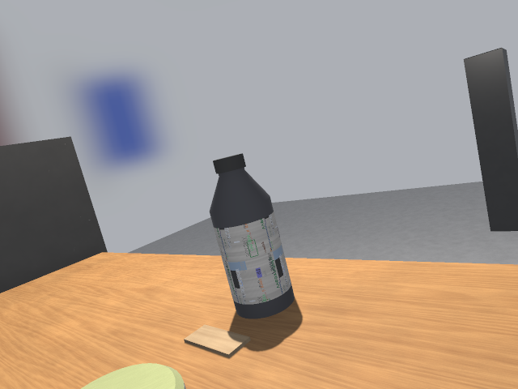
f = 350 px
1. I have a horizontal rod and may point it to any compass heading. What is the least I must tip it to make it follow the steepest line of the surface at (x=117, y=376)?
0 degrees
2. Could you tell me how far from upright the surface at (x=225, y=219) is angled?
0 degrees
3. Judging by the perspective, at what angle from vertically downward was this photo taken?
82 degrees
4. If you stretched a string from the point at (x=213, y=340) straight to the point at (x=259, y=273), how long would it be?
0.07 m
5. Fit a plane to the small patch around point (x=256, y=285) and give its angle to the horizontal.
90 degrees
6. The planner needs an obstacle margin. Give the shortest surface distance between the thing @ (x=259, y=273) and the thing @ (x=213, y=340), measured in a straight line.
0.03 m
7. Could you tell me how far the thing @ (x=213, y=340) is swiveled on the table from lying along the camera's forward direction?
46 degrees
